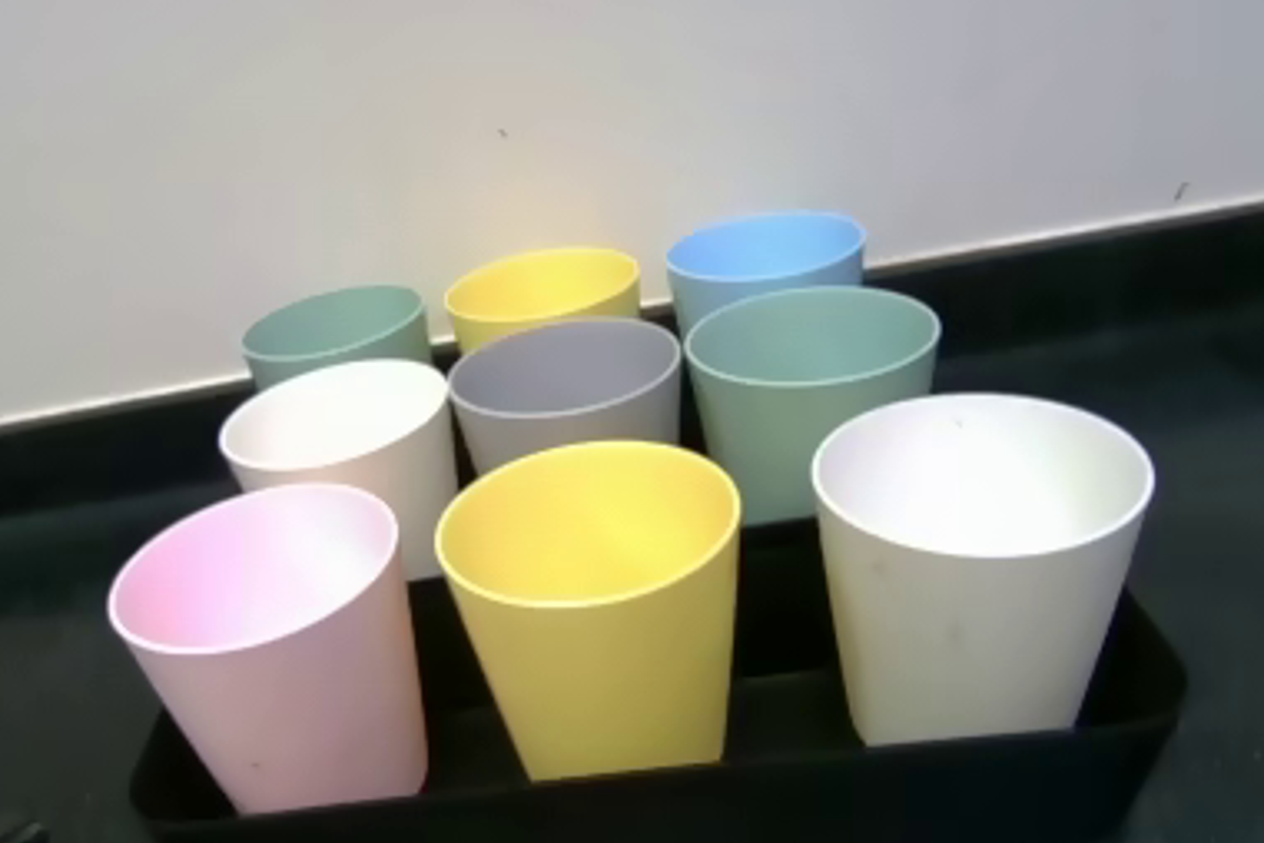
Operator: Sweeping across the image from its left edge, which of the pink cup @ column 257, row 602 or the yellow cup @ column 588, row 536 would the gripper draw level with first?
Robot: the pink cup
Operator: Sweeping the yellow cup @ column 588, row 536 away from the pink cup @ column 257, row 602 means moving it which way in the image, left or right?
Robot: right
